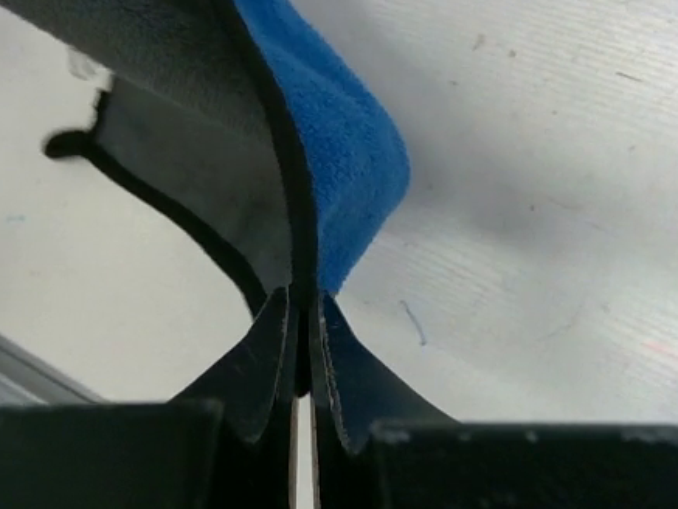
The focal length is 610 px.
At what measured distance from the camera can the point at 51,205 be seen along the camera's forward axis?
0.362 meters

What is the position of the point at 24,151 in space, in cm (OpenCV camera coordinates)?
(-19.3, -6.3, 36.1)

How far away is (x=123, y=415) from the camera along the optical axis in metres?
0.034

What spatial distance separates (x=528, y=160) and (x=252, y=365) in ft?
0.687

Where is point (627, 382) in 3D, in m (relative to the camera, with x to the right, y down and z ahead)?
(0.127, 0.056, 0.276)

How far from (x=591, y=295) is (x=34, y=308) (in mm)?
325

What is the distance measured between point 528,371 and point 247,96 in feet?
0.627

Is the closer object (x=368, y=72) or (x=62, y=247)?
(x=368, y=72)

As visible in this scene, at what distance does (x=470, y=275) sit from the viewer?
0.288 m

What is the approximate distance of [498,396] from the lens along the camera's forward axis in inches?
11.65

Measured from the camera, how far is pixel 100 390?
37.7 cm

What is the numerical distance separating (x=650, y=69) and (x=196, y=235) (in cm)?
22.9

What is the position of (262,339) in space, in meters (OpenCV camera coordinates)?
(-0.013, 0.015, 0.106)

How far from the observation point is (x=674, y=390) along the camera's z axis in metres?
0.270

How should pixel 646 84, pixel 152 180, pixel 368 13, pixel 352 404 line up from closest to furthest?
pixel 352 404, pixel 646 84, pixel 368 13, pixel 152 180

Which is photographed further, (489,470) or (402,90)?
(402,90)

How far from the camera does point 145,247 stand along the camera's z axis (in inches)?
13.58

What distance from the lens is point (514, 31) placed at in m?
0.261

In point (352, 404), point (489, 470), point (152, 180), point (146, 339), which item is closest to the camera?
point (489, 470)

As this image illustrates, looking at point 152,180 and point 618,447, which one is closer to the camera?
point 618,447

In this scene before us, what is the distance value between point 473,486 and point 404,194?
0.839 feet

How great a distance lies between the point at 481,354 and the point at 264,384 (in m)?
0.224

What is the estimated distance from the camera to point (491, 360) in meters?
0.293
